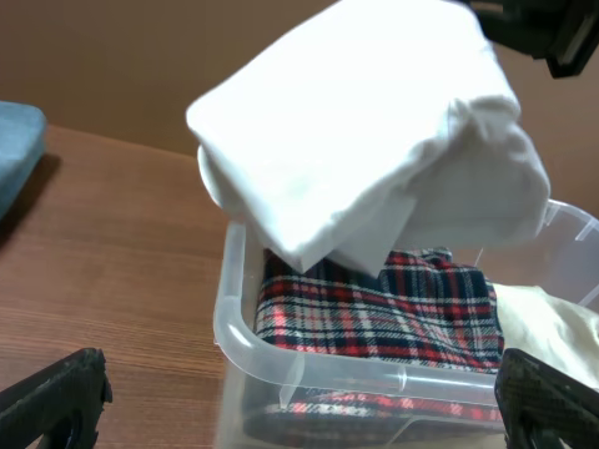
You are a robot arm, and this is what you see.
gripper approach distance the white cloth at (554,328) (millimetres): 204
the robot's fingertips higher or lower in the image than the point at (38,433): higher
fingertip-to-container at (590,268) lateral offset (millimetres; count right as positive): 296
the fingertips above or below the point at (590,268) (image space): below
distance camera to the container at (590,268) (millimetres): 417
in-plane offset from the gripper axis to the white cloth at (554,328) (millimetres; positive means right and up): [216, -162]
